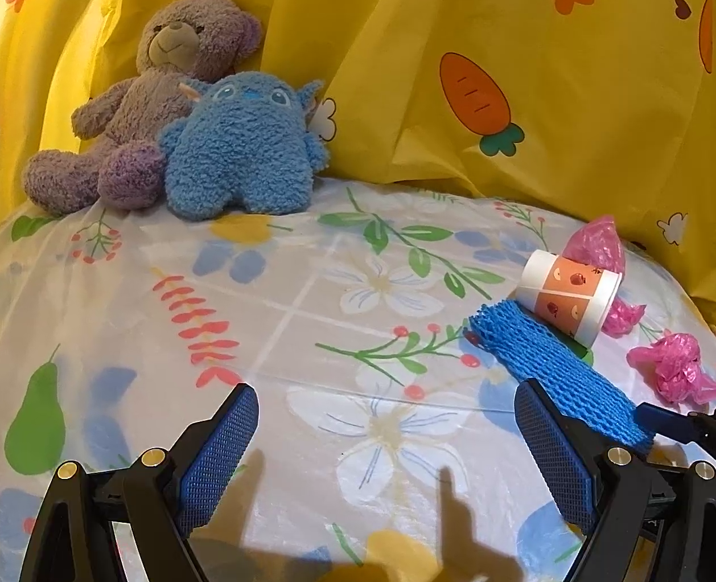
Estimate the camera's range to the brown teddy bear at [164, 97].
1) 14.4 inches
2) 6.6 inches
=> 1
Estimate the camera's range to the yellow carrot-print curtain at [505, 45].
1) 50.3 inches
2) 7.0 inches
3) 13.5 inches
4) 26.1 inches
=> 3
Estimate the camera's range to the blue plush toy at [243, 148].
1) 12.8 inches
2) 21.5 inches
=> 1
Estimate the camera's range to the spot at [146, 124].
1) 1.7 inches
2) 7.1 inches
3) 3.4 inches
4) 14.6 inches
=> 4
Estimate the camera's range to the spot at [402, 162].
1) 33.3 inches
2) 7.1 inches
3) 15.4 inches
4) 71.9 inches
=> 3
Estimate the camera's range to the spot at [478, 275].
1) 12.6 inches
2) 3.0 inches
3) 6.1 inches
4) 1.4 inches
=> 1
